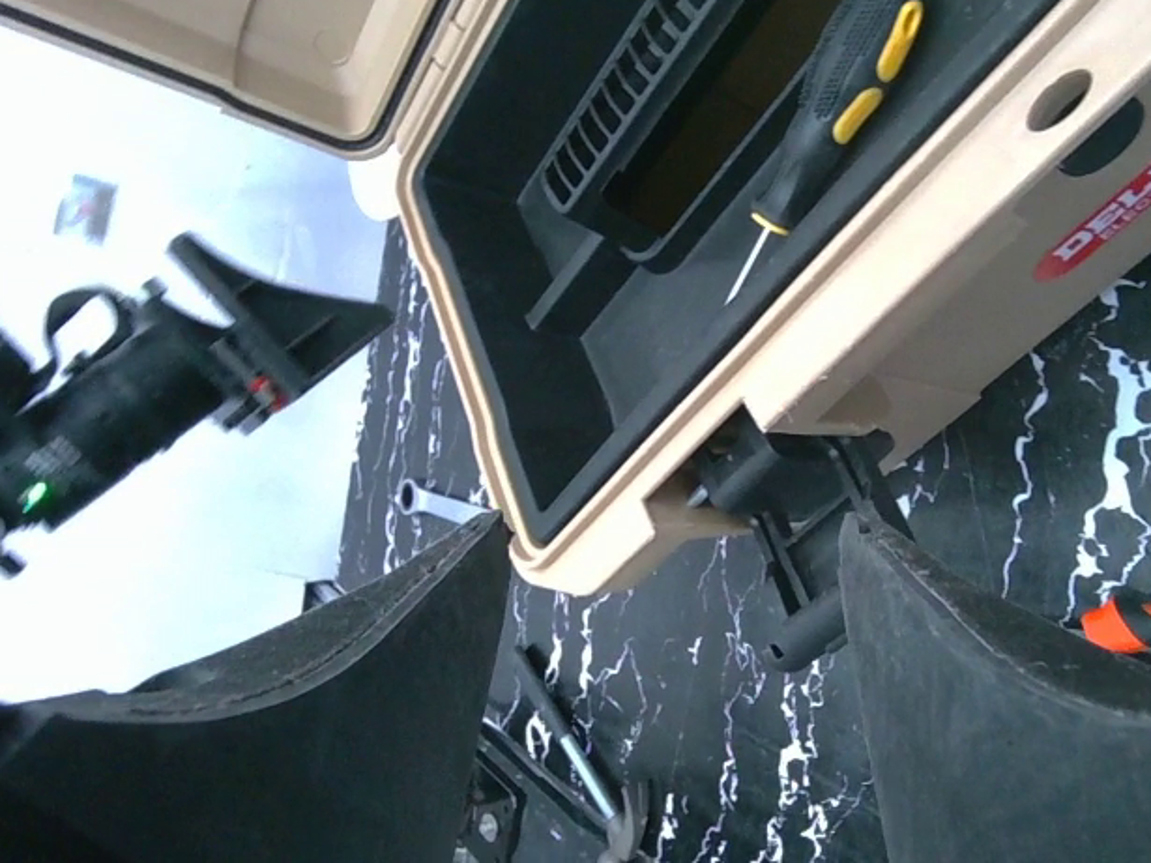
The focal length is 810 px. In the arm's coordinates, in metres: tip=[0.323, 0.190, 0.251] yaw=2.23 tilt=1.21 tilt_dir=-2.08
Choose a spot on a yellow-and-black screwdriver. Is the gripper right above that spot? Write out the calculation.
Yellow-and-black screwdriver: pixel (871, 30)
Going straight down, the gripper lands at: (1110, 536)
Error right in the picture ~ -0.003 m
Error up in the picture ~ 0.144 m
Picture right, in the arm's axes = (cos(yaw), sin(yaw)) = (cos(2.23), sin(2.23)) = (-0.612, 0.790)
Picture up, in the arm's axes = (-sin(yaw), cos(yaw)) = (-0.790, -0.612)
Move = error right * picture right + error up * picture up = -0.003 * (-0.612, 0.790) + 0.144 * (-0.790, -0.612) = (-0.112, -0.090) m
New position = tip + move = (0.323, 0.190) + (-0.112, -0.090) = (0.211, 0.100) m
Distance to move = sqrt((-0.112)**2 + (-0.090)**2) = 0.144 m
Lined up (within 0.02 m)? 0.144 >= 0.02, so no
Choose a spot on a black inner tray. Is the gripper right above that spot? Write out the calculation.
Black inner tray: pixel (584, 390)
Going straight down, the gripper lands at: (1110, 536)
Error right in the picture ~ -0.154 m
Error up in the picture ~ 0.062 m
Picture right, in the arm's axes = (cos(yaw), sin(yaw)) = (cos(2.23), sin(2.23)) = (-0.612, 0.790)
Picture up, in the arm's axes = (-sin(yaw), cos(yaw)) = (-0.790, -0.612)
Move = error right * picture right + error up * picture up = -0.154 * (-0.612, 0.790) + 0.062 * (-0.790, -0.612) = (0.045, -0.160) m
New position = tip + move = (0.323, 0.190) + (0.045, -0.160) = (0.368, 0.030) m
Distance to move = sqrt(0.045**2 + (-0.160)**2) = 0.166 m
Lined up (within 0.02 m)? 0.166 >= 0.02, so no
